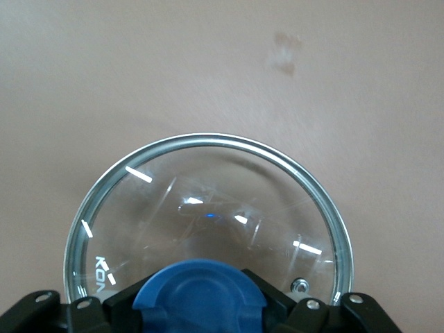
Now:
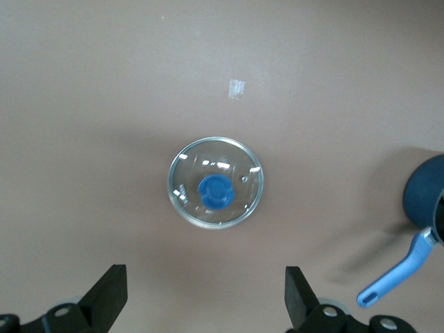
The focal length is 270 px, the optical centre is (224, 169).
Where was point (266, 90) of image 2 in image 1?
[348, 69]
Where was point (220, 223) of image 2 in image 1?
out of view
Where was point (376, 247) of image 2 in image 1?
out of view
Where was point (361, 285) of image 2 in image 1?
out of view
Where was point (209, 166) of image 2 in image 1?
[195, 207]
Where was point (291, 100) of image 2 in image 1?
[399, 99]
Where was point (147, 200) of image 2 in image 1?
[49, 254]
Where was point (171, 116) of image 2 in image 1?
[138, 84]
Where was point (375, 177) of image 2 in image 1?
out of view
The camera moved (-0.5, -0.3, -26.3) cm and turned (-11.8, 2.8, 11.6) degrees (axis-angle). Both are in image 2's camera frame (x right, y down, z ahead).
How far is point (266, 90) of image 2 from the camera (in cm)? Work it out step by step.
Same point in image 1: (348, 69)
Lens distortion: small
With the camera's turn undone = (348, 69) rotated by (11.8, -2.8, -11.6) degrees = (315, -22)
Disparity in y = -22 − 90 = -112 px
Pixels from centre = -22 − 169 = -191 px
Depth = (focal length × move down − pixels from centre × move ahead) / disparity = (270 × (-0.3) − (-191) × (-26.3)) / (-112) = (-81 − 5023.3) / (-112) = -5104.3 / (-112) = 45.6 cm
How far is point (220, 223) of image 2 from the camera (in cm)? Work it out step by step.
Same point in image 1: out of view, so can't triangulate
Depth ≈ 51.0 cm
